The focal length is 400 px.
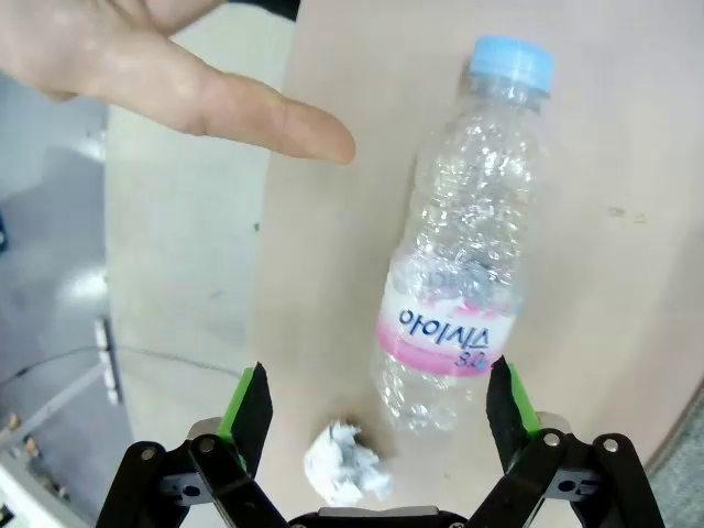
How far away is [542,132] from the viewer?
15.7cm

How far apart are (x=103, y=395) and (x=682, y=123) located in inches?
92.99

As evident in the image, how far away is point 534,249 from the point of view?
6.93 inches

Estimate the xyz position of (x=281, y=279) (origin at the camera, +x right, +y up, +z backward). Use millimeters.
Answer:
(-41, -5, -216)

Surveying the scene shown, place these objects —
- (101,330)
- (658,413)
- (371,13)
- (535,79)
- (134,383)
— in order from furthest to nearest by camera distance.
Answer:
(134,383) > (101,330) > (658,413) > (371,13) > (535,79)

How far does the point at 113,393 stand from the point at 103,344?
341 millimetres

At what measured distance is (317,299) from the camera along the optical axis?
215mm

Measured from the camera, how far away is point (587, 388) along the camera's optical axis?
0.192 m

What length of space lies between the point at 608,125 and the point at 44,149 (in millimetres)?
1913

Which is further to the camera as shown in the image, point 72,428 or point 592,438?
point 72,428

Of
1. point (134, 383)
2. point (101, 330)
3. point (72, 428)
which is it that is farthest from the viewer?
point (72, 428)

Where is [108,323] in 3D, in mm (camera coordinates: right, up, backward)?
(-1131, -243, -1576)

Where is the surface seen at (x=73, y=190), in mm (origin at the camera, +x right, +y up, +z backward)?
(-1157, 329, -1327)

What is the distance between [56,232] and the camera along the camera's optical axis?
4.679 ft

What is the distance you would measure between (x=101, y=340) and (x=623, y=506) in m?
1.977

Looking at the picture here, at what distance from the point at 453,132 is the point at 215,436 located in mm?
127

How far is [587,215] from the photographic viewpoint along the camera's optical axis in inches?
6.43

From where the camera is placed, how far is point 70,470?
7.824ft

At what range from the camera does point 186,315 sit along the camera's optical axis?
4.661ft

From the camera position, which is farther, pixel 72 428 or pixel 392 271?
pixel 72 428

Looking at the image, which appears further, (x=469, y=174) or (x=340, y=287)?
(x=340, y=287)

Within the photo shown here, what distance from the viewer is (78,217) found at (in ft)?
4.481
